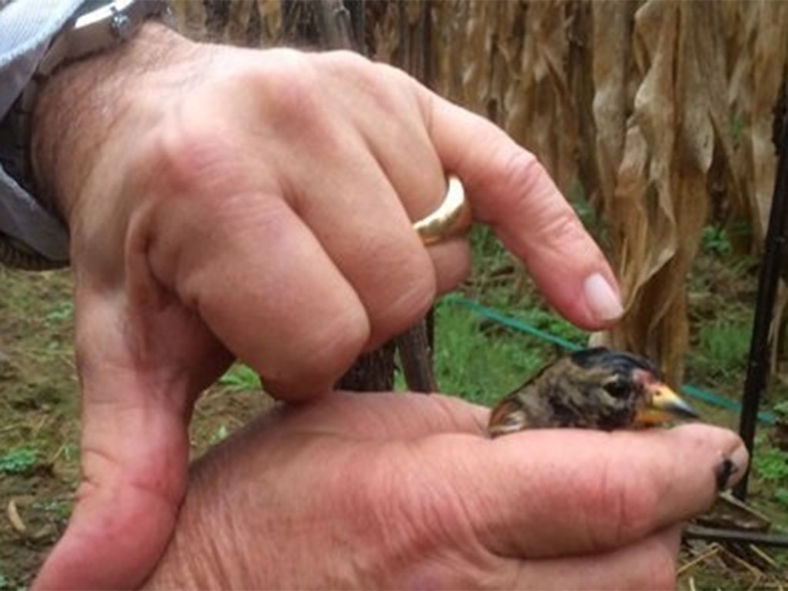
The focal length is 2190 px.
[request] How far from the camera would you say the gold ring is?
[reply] 61.1 cm
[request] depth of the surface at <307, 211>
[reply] 58.9 cm
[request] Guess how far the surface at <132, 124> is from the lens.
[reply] 62.3 cm
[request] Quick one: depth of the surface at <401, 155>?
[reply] 60.9 cm
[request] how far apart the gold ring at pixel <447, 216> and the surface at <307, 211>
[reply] 4.4 cm
